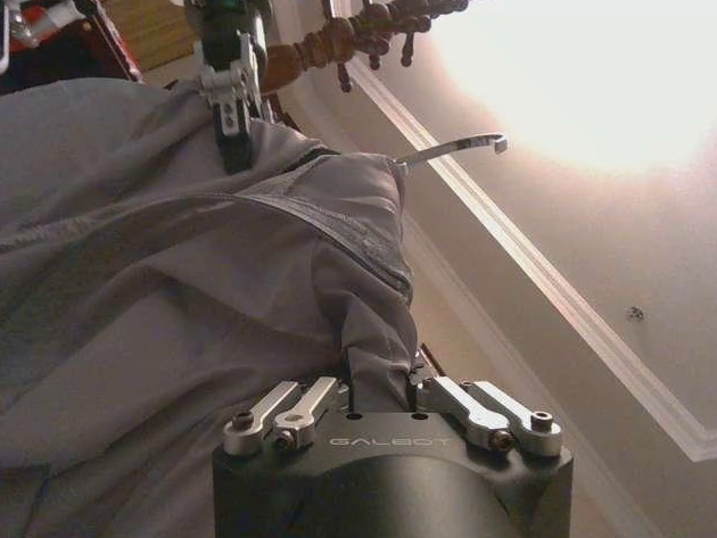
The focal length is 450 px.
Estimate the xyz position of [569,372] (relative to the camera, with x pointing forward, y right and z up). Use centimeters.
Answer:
(309.9, 147.3, -72.3)

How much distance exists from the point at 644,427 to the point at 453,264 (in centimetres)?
192.5

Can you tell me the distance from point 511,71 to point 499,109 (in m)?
0.284

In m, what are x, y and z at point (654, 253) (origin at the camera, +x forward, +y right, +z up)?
(2.116, 1.412, 0.076)

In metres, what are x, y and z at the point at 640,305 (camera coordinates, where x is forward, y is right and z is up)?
(2.350, 1.491, -0.193)

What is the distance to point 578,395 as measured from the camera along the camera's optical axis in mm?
3124

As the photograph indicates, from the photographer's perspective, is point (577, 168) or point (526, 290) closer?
point (577, 168)

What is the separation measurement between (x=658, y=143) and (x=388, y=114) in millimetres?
2271

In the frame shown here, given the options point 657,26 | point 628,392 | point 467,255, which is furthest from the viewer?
point 467,255

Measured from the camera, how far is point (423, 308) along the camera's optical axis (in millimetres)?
3999

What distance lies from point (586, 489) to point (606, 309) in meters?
1.479

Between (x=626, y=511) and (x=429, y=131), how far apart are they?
3096mm

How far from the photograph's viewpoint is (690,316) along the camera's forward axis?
2.102m

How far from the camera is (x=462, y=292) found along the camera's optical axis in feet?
13.268

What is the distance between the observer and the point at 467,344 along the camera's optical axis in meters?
3.803

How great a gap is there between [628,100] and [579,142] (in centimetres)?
36.2

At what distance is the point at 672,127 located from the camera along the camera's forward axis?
1.765 metres

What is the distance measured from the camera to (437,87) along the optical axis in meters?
3.040

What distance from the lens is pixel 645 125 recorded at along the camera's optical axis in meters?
1.861

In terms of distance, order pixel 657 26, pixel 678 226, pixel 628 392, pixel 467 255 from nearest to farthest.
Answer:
pixel 657 26
pixel 678 226
pixel 628 392
pixel 467 255

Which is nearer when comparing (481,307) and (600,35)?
(600,35)

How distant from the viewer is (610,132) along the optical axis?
203.6 centimetres

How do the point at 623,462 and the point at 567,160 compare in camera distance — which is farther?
the point at 623,462
